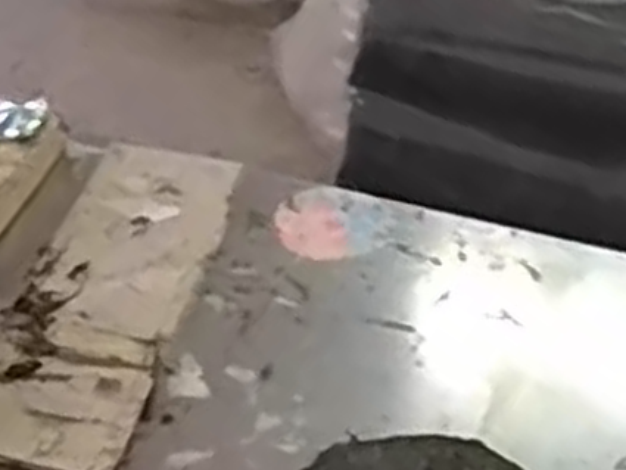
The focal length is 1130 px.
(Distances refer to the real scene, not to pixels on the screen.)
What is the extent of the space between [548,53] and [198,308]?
35.53 inches

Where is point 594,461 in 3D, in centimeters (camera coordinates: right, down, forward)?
(24.3, 19.7, 100.4)

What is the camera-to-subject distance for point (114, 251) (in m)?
1.123

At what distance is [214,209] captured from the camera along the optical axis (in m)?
1.189

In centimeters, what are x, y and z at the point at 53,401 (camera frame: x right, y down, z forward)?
(-23.0, 14.8, 98.2)

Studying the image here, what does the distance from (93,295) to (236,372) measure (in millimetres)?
161

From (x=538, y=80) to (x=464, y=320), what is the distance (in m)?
0.790

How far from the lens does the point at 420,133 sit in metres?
1.856

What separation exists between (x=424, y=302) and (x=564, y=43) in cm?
78.6

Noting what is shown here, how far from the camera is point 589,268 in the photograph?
119.4cm

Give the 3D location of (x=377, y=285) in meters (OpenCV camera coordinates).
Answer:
(0.064, 0.050, 1.139)

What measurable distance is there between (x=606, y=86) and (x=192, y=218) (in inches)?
33.66

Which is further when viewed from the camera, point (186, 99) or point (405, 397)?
point (186, 99)

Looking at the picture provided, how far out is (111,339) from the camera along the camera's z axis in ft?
3.419

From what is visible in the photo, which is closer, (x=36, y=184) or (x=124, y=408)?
(x=124, y=408)

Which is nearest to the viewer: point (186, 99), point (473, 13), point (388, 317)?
point (388, 317)

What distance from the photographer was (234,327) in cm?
108.1

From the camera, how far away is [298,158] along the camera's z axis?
93.42 inches

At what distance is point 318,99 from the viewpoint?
7.438 ft

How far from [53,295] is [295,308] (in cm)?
23.6

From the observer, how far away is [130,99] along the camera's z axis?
2.294m

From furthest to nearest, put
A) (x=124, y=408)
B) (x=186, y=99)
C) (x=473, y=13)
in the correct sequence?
(x=186, y=99), (x=473, y=13), (x=124, y=408)

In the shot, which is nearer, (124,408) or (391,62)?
(124,408)
